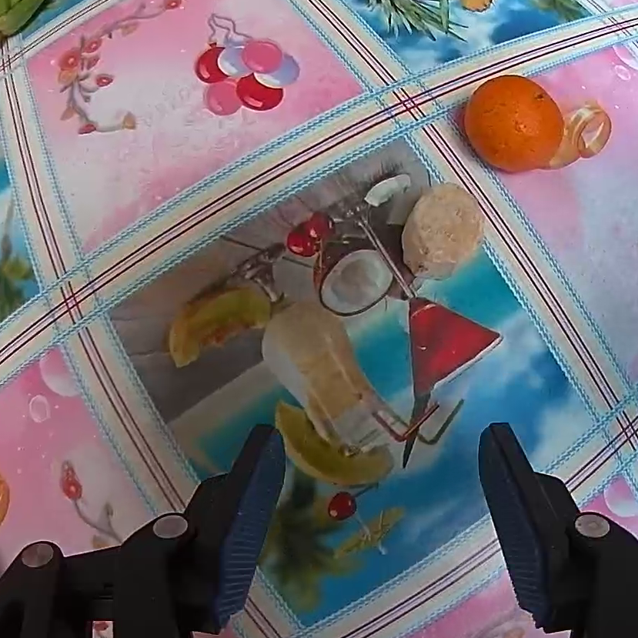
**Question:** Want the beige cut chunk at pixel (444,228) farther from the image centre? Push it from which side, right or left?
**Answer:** left

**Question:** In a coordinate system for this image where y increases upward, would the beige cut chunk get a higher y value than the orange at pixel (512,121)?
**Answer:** no

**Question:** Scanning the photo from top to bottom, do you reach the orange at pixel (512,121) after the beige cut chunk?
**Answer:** no

